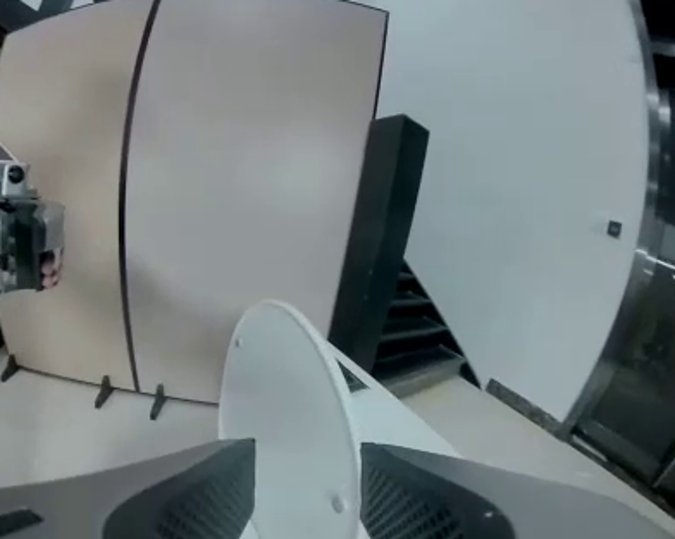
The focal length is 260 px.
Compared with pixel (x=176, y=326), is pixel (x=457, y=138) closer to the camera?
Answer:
no
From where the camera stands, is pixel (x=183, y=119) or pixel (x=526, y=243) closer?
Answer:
pixel (x=183, y=119)
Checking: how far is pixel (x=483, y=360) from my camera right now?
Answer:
around 1.8 metres
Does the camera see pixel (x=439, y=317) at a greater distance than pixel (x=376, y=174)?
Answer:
yes
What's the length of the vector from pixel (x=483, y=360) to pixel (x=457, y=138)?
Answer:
around 1.8 metres
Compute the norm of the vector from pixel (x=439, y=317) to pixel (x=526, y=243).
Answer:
around 0.9 metres
